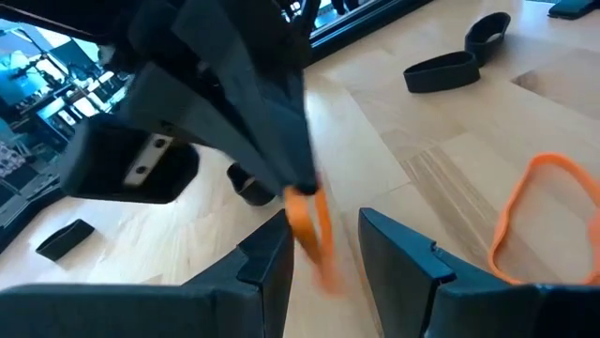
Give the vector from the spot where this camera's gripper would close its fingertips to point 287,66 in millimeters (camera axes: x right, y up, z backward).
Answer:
(-17, 65, -23)

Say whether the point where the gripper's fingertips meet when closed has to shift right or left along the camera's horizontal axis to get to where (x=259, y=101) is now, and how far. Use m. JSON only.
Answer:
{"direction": "left", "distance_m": 0.025}

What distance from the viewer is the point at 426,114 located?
224 mm

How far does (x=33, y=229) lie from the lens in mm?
453

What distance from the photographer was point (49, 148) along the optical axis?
303.9 cm

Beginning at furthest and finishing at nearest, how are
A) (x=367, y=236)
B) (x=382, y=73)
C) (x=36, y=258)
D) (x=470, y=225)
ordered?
(x=36, y=258)
(x=382, y=73)
(x=470, y=225)
(x=367, y=236)

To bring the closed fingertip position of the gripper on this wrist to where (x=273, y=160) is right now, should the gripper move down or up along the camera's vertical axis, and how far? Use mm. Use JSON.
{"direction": "up", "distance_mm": 23}

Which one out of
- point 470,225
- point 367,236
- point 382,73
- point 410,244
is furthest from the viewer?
point 382,73

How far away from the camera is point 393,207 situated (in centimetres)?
17.3

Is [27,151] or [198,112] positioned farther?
[27,151]

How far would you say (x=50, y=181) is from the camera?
0.527 meters

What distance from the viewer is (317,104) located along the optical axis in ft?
1.062

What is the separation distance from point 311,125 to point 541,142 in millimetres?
182

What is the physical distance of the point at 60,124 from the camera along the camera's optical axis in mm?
3054

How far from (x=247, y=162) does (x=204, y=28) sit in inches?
2.01

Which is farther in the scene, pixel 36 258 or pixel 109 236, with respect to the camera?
pixel 36 258

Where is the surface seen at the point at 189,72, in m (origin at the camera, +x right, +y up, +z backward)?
(-0.045, 0.040, -0.121)

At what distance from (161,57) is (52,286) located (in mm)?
107

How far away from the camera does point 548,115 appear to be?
0.169 m

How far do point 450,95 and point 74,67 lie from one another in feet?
12.723

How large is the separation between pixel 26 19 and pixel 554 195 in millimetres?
224

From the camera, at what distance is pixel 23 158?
2817mm

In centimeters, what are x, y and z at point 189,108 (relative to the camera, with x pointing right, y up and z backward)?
(-4.4, 2.5, -11.7)

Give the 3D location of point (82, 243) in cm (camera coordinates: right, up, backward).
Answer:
(-24.6, -8.0, -33.5)

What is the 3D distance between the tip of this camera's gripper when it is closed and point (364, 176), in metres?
0.101

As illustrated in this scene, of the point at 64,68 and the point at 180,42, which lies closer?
the point at 180,42

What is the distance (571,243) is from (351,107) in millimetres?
197
